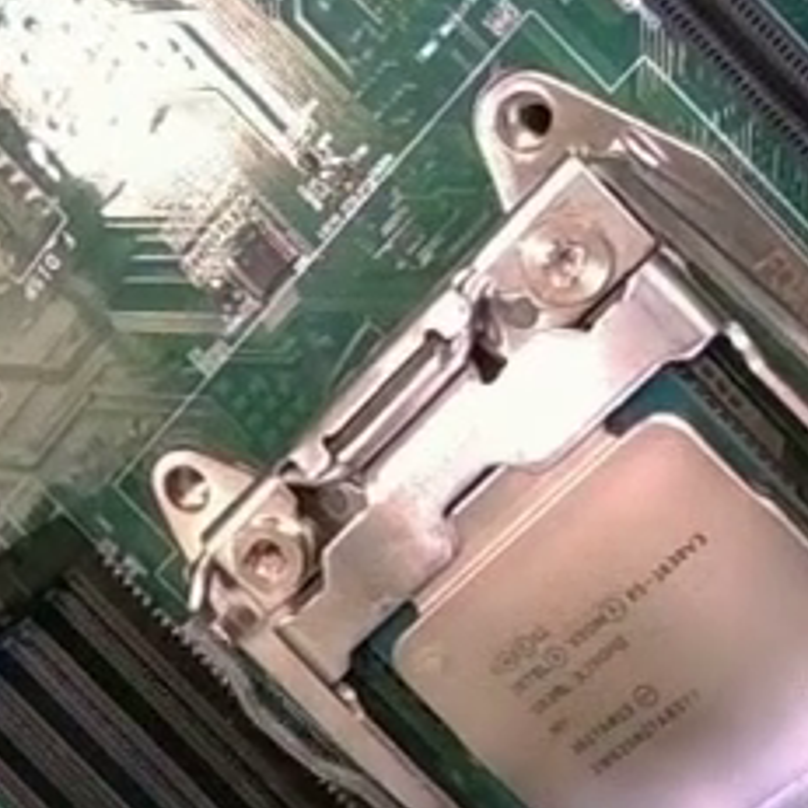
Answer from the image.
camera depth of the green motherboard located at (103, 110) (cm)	15.0
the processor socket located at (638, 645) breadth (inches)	1.7
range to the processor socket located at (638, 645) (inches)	5.6
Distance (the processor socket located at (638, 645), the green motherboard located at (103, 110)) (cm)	8.1
